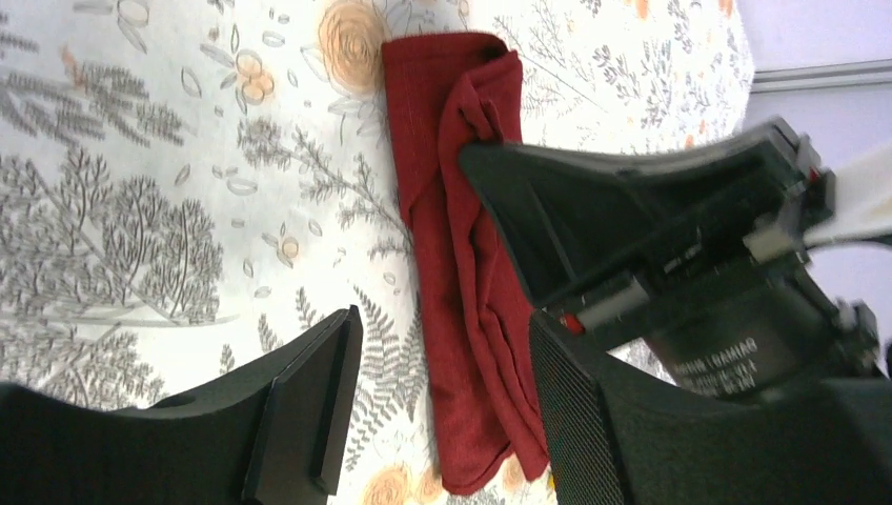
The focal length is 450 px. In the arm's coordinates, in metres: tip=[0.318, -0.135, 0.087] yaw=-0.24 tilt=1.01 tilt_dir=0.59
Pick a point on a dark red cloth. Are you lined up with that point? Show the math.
Dark red cloth: at (453, 73)
Spot straight below the gripper: (313, 275)
Error right in the image ≈ 0.060 m
Error up in the image ≈ 0.090 m
Image right, in the arm's axes = (cos(yaw), sin(yaw)) = (cos(-0.24), sin(-0.24)) = (0.971, -0.238)
Image up, in the arm's axes = (-sin(yaw), cos(yaw)) = (0.238, 0.971)
Move = error right * image right + error up * image up = 0.060 * (0.971, -0.238) + 0.090 * (0.238, 0.971) = (0.080, 0.073) m
New position = tip + move = (0.318, -0.135) + (0.080, 0.073) = (0.398, -0.062) m
Length of the move = sqrt(0.080^2 + 0.073^2) = 0.108 m
Lined up (within 0.02 m)? 0.108 >= 0.02, so no
